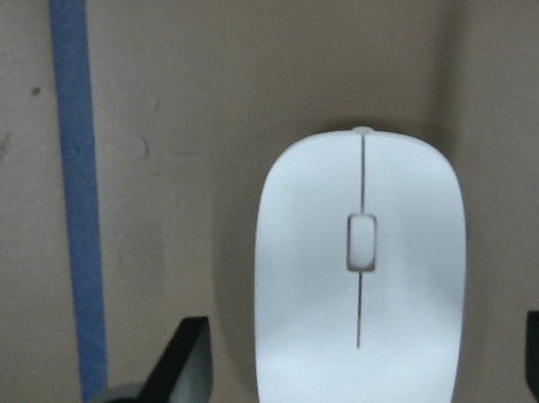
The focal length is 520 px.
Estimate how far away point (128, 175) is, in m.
0.157
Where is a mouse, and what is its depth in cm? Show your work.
Pixel: (360, 239)
Endpoints: (255, 266), (464, 266)
Apparent span = 464 − 255 = 209 px
Actual span ≈ 5.7 cm
Depth = focal length × actual span ÷ apparent span = 520 × 5.7 ÷ 209 = 14.2 cm
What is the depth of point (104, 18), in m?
0.142
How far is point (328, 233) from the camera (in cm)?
14.1
